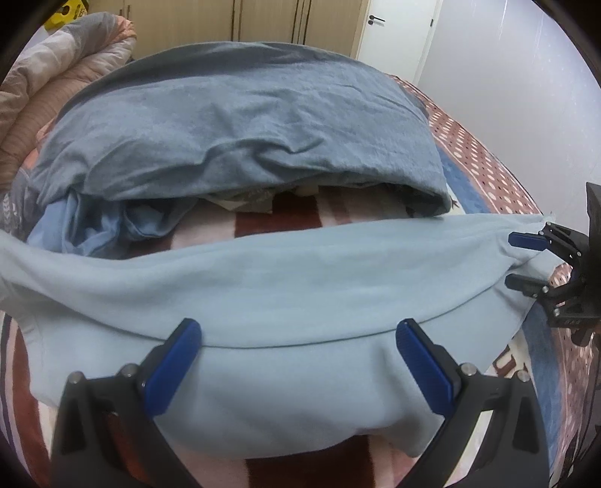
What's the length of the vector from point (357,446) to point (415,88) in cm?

about 112.4 cm

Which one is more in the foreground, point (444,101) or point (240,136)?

point (240,136)

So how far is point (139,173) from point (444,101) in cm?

about 266.5 cm

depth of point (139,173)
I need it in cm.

about 13.1 cm

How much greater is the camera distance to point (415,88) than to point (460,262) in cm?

about 51.8 cm

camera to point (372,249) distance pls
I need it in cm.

about 17.1 cm

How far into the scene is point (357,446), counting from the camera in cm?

about 10.4 cm

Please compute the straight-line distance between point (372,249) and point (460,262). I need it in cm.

about 10.5 cm

